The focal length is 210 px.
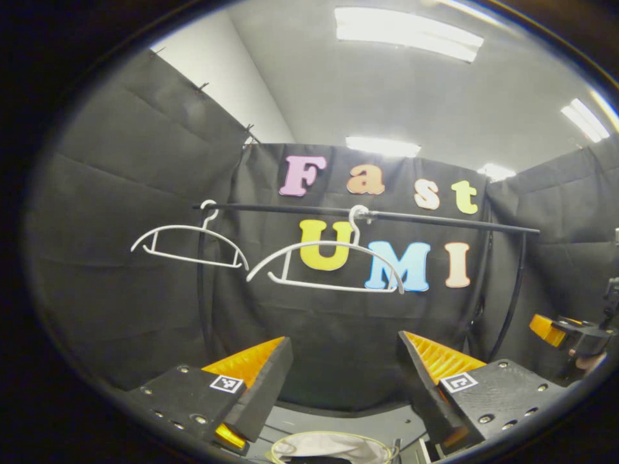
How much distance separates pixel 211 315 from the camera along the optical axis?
1.065 m

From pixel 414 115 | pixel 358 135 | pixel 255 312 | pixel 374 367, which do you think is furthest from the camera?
pixel 358 135

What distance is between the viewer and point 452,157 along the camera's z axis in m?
2.677

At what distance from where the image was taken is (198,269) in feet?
1.785

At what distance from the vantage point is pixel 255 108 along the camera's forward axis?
6.713 ft

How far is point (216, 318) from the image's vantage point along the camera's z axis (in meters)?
1.062

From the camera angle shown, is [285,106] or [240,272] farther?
[285,106]

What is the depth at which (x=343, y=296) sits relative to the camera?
963 millimetres

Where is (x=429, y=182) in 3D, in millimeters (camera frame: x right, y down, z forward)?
(695, -346, 1037)

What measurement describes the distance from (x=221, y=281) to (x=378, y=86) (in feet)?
9.359

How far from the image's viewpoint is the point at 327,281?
3.431 ft

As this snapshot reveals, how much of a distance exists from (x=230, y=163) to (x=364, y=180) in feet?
3.113

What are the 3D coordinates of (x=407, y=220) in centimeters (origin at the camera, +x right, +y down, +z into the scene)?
(20.0, -2.8, 39.0)

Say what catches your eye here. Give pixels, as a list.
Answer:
- hamper (278, 444)

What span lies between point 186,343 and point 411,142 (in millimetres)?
3815

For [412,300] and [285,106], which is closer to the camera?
[412,300]

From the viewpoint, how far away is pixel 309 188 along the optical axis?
4.203ft

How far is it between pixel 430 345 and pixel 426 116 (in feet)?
10.276
